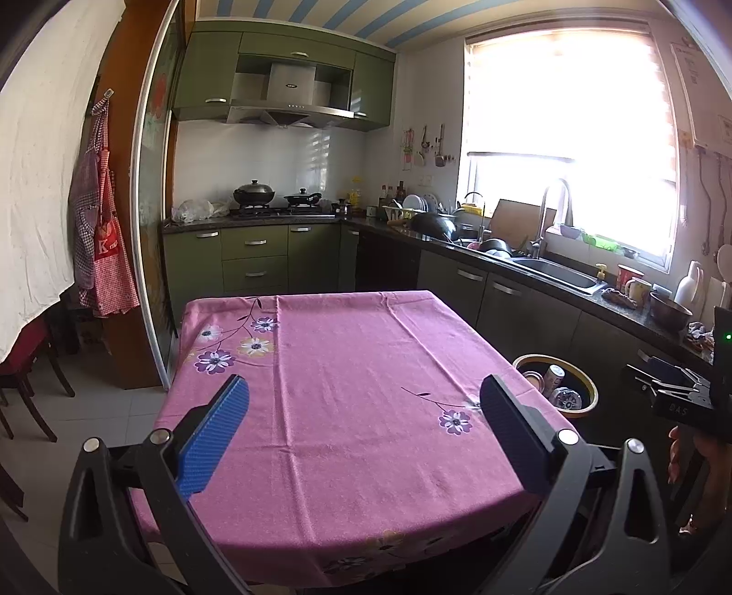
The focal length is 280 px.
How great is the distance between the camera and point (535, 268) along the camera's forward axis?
44.57 inches

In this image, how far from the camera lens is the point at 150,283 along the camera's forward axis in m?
1.145

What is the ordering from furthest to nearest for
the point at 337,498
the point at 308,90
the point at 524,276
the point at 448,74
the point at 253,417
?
the point at 308,90 > the point at 448,74 > the point at 524,276 > the point at 253,417 > the point at 337,498

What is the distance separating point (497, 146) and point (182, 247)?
2.059 m

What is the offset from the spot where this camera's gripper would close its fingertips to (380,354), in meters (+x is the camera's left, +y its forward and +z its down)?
(-0.030, 0.360, 0.061)

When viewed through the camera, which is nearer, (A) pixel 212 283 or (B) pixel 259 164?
(A) pixel 212 283

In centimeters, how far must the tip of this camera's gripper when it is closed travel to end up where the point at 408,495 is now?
19.8

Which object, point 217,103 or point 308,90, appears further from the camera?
point 308,90

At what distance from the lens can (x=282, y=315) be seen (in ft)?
1.965

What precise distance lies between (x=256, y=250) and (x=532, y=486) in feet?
6.169

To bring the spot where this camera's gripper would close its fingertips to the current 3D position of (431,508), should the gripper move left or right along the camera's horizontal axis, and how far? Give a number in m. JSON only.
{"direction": "right", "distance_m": 0.067}

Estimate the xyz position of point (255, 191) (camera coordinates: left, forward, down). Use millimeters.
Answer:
(752, 1756, -754)

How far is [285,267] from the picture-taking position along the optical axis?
187.8cm

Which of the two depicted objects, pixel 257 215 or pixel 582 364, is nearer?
pixel 582 364

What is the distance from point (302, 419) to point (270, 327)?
0.261 metres

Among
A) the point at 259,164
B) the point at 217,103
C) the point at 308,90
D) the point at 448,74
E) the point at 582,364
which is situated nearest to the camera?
the point at 582,364

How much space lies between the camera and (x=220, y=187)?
1859mm

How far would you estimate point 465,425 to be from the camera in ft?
1.086

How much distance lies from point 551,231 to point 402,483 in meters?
1.422

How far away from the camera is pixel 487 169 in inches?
60.88

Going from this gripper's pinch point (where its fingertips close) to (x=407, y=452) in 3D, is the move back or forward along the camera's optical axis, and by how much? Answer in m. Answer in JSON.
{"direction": "forward", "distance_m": 0.159}

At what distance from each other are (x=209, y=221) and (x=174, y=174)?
0.624 m

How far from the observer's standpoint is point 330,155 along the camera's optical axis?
2224 mm

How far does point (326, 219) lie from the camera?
75.14 inches

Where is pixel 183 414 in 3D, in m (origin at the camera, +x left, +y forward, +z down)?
(0.237, 0.293, 0.151)

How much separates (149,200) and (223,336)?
124.7cm

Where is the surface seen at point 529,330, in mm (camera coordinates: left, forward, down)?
(-572, 849, 104)
